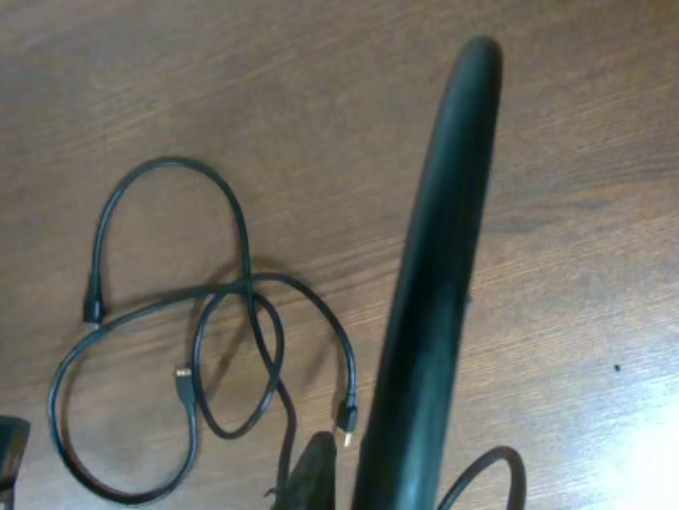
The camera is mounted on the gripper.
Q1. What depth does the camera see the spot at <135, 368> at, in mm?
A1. Its depth is about 446 mm.

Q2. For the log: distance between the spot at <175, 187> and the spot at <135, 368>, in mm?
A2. roughly 148 mm

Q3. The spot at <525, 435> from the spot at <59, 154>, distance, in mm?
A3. 429 mm

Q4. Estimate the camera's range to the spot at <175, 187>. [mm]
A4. Close to 445 mm.

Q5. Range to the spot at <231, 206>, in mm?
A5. Somewhere near 435 mm.

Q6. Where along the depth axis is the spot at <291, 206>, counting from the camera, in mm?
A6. Depth: 428 mm.

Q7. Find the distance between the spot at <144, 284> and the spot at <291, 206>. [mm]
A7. The distance is about 135 mm.

